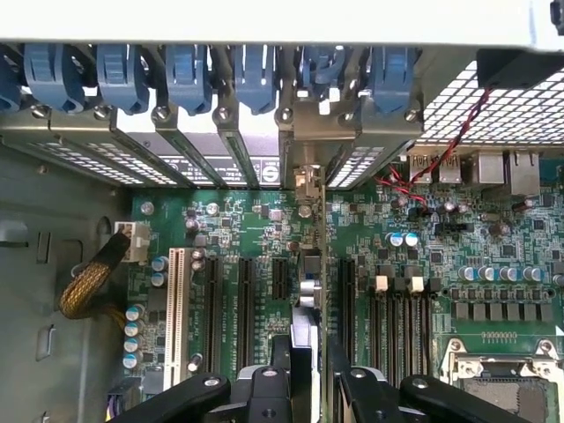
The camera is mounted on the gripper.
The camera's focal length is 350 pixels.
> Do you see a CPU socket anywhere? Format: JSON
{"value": true}
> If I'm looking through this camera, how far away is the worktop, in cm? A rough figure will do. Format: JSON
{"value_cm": null}
